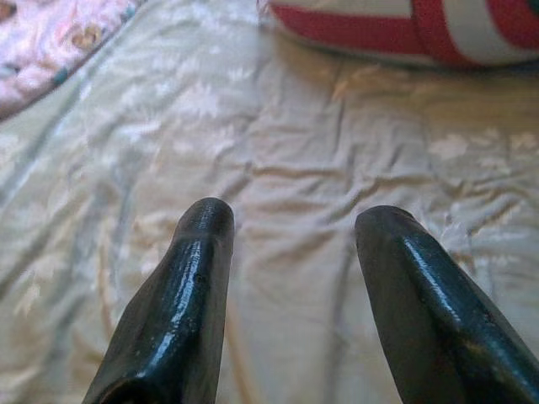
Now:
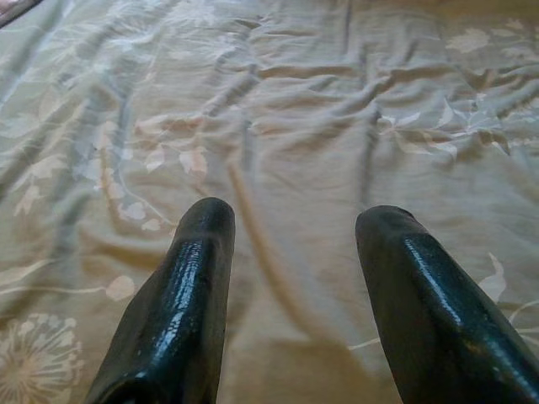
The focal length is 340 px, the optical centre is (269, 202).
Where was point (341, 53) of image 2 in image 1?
[331, 153]
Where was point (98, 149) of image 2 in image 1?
[99, 247]
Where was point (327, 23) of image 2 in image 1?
[320, 121]
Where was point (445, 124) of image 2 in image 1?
hidden
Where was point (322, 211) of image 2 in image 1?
[298, 328]
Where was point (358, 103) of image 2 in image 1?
[341, 210]
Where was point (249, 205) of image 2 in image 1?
[231, 318]
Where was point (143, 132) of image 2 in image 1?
[141, 231]
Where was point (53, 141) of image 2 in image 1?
[58, 236]
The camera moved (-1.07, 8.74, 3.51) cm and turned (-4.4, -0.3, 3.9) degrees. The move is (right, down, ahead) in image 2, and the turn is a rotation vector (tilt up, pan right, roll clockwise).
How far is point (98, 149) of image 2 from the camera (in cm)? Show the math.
Match in image 1: (99, 247)
Lens distortion: small
Without the rotation = (99, 247) rotated by (4.4, 0.3, -3.9) degrees = (105, 232)
Disparity in y = 232 - 149 = 83 px
Pixels from centre = 232 - 202 = 30 px
Depth = (focal length * move down - pixels from centre * move ahead) / disparity = (340 * 8.74 - 30 * 3.51) / 83 = (2971.6 - 105.3) / 83 = 2866.3 / 83 = 34.5 cm
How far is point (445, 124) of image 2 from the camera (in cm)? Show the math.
Match in image 1: hidden, so can't triangulate
Estimated depth ~ 37.5 cm
